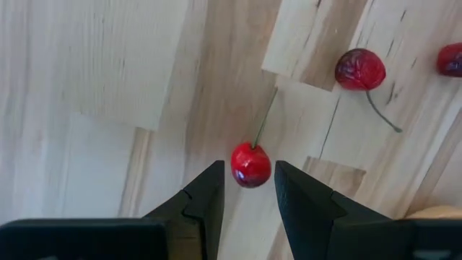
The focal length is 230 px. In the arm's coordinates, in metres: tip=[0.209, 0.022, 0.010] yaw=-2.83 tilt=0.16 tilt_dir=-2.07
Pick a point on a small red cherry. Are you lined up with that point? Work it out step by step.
Small red cherry: pixel (250, 165)
Going straight down, the gripper lands at: (253, 170)
Gap right in the image: about -0.002 m
Gap up in the image: about 0.002 m
Image right, in the arm's axes = (cos(yaw), sin(yaw)) = (cos(-2.83), sin(-2.83)) = (-0.952, -0.307)
Image up, in the arm's axes = (-sin(yaw), cos(yaw)) = (0.307, -0.952)
Move = gap right * image right + gap up * image up = -0.002 * (-0.952, -0.307) + 0.002 * (0.307, -0.952) = (0.003, -0.001) m
Target = tip + move = (0.209, 0.022) + (0.003, -0.001) = (0.212, 0.021) m
Distance to move = sqrt(0.003^2 + (-0.001)^2) = 0.003 m
Lined up (within 0.02 m)? 0.003 < 0.02, so yes
